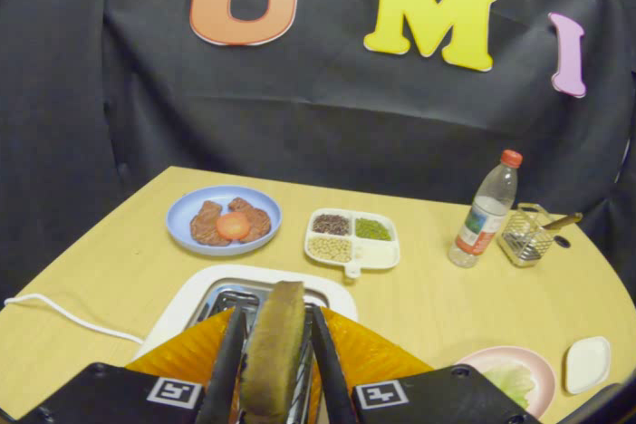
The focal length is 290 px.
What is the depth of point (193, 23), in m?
0.618
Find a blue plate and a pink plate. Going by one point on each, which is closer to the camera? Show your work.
Blue plate: pixel (180, 213), depth ≈ 48.9 cm
Pink plate: pixel (498, 355), depth ≈ 22.0 cm
Compare the depths: 22.0 < 48.9
Answer: pink plate
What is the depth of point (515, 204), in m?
0.732
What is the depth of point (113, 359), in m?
0.219
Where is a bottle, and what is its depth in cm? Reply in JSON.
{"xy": [495, 197], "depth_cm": 36.8}
